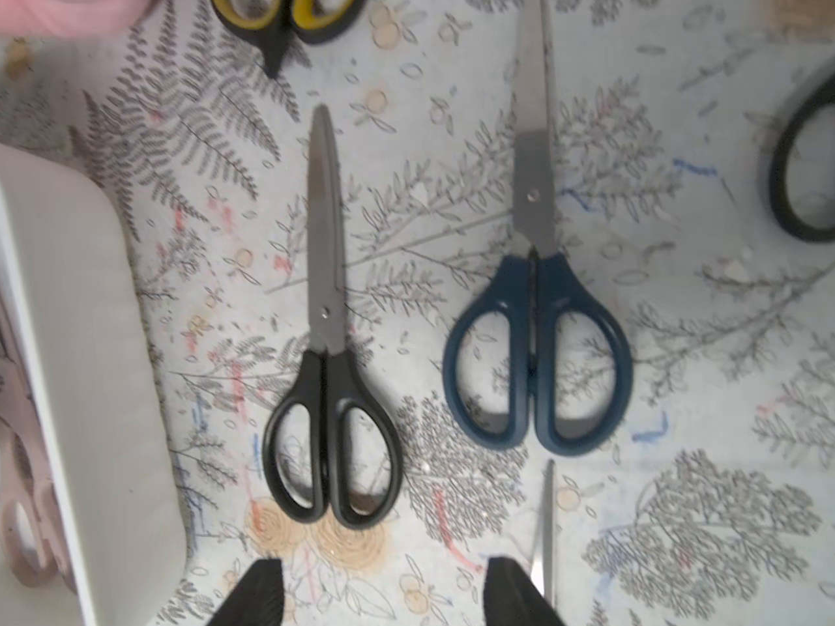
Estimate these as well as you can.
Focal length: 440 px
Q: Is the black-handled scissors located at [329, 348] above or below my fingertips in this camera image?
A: The black-handled scissors located at [329, 348] appears above the fingertips in the camera image.
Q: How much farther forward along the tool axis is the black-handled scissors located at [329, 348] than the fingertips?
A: 107 mm along the approach axis.
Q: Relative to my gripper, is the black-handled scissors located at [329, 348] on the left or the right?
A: Easy: left.
